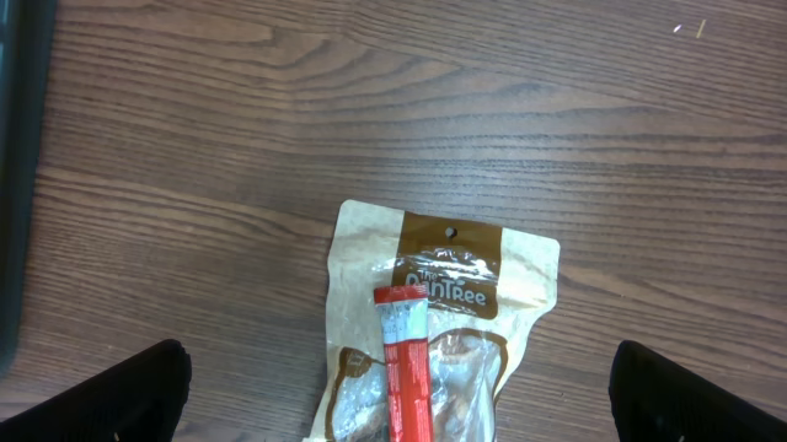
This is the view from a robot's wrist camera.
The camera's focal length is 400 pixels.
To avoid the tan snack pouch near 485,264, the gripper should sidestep left.
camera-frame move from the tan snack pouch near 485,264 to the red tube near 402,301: 5.5 cm left, 2.1 cm down and 1.7 cm back
